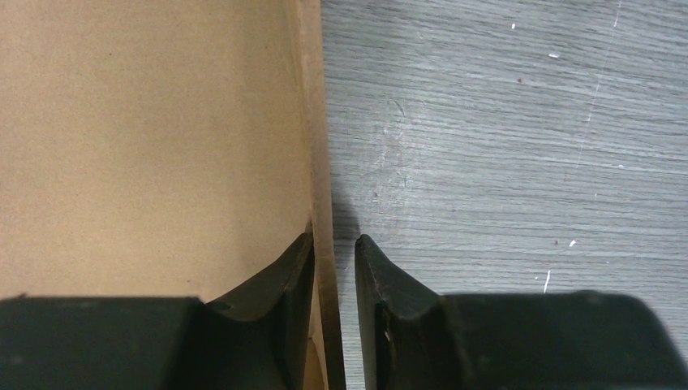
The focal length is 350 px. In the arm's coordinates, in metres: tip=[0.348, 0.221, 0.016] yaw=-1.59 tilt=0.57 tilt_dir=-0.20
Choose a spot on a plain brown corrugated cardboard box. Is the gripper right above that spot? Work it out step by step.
Plain brown corrugated cardboard box: pixel (165, 166)
Where the gripper would land: (331, 238)
Offset right in the image ≈ -0.062 m
Offset up in the image ≈ 0.035 m
Image right, in the arm's axes = (cos(yaw), sin(yaw)) = (cos(-1.59), sin(-1.59)) = (-0.019, -1.000)
Image up, in the arm's axes = (-sin(yaw), cos(yaw)) = (1.000, -0.019)
Move = offset right · image right + offset up · image up = -0.062 · (-0.019, -1.000) + 0.035 · (1.000, -0.019) = (0.036, 0.061) m
Goal = tip + move = (0.348, 0.221) + (0.036, 0.061) = (0.384, 0.282) m
Length of the move = √(0.036² + 0.061²) = 0.071 m
Lined up (within 0.02 m)? 0.071 ≥ 0.02, so no
